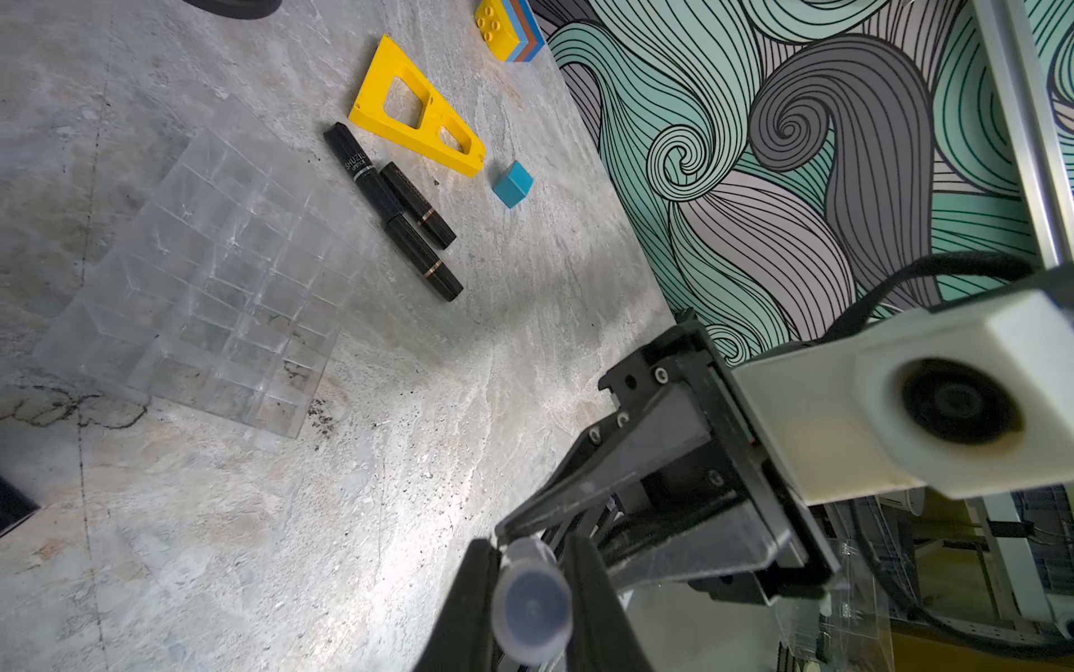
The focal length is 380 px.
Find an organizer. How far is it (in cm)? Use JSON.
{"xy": [197, 279], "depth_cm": 22.9}
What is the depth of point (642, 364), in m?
0.171
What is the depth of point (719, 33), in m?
0.514
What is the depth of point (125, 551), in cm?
18.7
